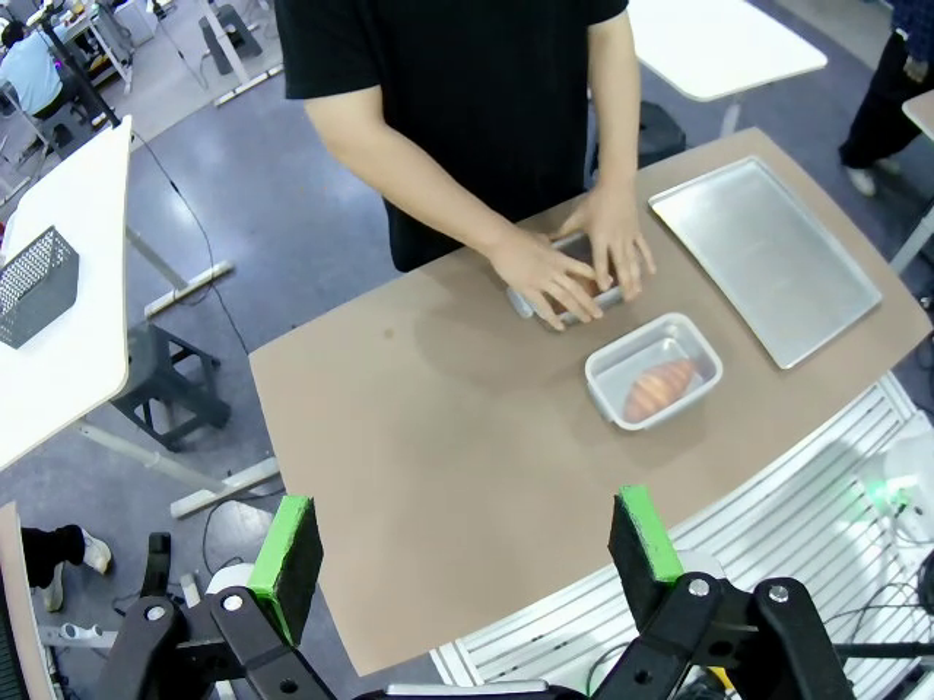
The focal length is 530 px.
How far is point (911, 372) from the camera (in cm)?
155.9
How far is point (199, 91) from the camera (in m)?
3.002
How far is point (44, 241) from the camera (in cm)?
116.0
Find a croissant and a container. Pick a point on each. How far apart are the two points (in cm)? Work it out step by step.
Croissant: pixel (660, 385), depth ≈ 74.2 cm
Container: pixel (669, 339), depth ≈ 80.9 cm
Gap across the image ≈ 8.2 cm
Depth gap = 80.9 - 74.2 = 6.7 cm
Distance = √(gap across the image² + depth gap²) = √(8.2² + 6.7²) = 10.6 cm
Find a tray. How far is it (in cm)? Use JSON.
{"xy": [790, 277], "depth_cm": 83.4}
